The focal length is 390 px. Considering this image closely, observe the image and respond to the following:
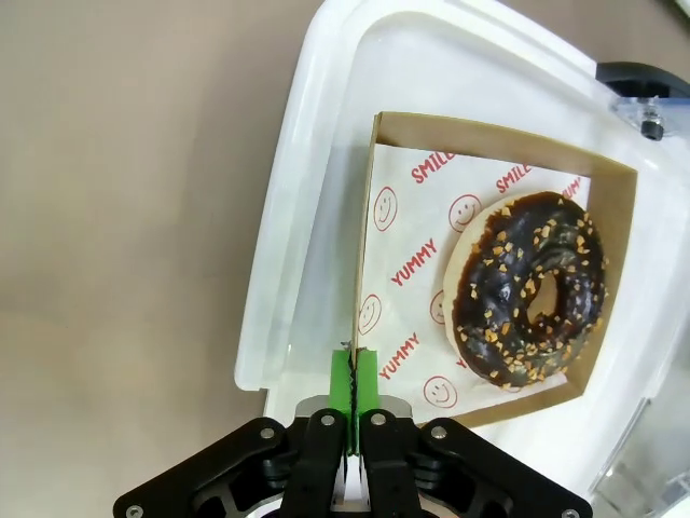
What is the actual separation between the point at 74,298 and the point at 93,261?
0.073 feet

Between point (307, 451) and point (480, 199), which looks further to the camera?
point (480, 199)

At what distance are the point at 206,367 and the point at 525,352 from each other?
0.482ft

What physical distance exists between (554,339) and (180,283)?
172mm

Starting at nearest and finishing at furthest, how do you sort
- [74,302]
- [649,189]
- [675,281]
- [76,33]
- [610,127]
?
[76,33], [74,302], [610,127], [649,189], [675,281]

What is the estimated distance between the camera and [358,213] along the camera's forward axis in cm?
16.1

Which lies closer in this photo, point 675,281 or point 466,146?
point 466,146

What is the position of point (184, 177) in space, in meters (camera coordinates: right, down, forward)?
(-0.066, -0.037, 0.148)

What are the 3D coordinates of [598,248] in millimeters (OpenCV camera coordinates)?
(123, -9, 161)

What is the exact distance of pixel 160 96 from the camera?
13.6cm

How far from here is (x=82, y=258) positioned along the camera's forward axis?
0.15 meters

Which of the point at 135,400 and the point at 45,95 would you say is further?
the point at 135,400

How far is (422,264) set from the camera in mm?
173

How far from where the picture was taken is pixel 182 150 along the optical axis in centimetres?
14.5

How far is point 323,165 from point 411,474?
10.1 centimetres

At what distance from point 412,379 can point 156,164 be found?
0.16 metres

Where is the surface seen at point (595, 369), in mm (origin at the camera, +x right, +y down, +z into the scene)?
(175, 71, 227)

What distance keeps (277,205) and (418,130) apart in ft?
0.20

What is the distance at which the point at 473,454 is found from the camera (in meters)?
0.09

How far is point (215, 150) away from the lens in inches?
5.82

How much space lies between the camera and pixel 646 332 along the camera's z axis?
0.23 metres

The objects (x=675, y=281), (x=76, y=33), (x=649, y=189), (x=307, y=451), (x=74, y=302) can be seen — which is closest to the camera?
(x=307, y=451)

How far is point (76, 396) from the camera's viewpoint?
0.538 feet
